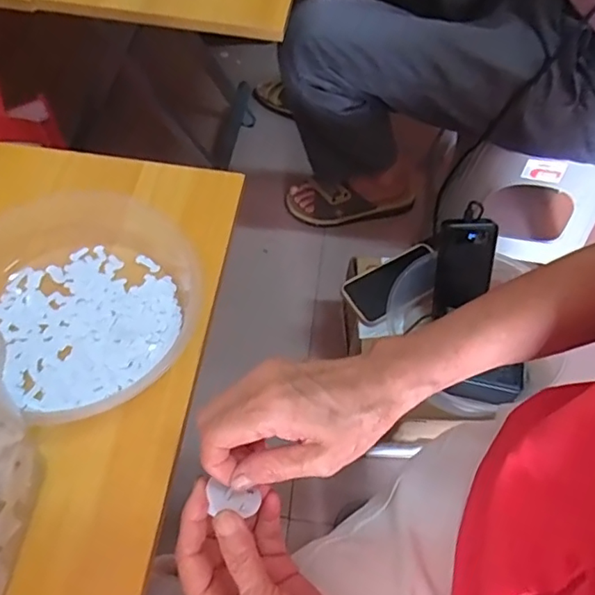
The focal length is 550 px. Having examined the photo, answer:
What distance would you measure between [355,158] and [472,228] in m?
0.316

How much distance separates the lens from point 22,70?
1.023 meters

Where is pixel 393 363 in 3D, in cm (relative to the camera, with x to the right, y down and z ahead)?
(5.7, 3.9, 32.3)

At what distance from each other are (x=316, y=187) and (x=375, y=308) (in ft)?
1.321

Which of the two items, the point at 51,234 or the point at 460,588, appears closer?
the point at 460,588

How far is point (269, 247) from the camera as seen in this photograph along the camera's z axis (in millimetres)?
1082

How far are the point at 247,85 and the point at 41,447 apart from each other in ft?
3.456

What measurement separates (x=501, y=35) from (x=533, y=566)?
2.186 feet

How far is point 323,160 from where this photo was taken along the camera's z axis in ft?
3.214

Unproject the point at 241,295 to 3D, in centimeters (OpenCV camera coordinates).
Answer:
(-10.4, -0.5, 101.6)

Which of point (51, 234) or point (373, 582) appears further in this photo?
point (51, 234)

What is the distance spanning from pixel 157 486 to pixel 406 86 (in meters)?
0.606

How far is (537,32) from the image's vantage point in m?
0.728

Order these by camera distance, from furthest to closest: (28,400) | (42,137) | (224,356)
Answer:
(224,356)
(42,137)
(28,400)

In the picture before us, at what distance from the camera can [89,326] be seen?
41.2 centimetres

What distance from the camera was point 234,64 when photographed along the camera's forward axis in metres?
1.220

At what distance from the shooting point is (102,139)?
1.112 m

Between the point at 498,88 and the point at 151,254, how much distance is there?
1.722 feet

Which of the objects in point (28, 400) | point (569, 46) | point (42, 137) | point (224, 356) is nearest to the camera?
point (28, 400)

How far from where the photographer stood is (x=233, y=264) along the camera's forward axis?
1.038 m

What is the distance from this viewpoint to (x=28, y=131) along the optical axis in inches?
32.17

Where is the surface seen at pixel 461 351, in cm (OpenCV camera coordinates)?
(10.0, 3.3, 33.0)

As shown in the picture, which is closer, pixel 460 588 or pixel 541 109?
pixel 460 588
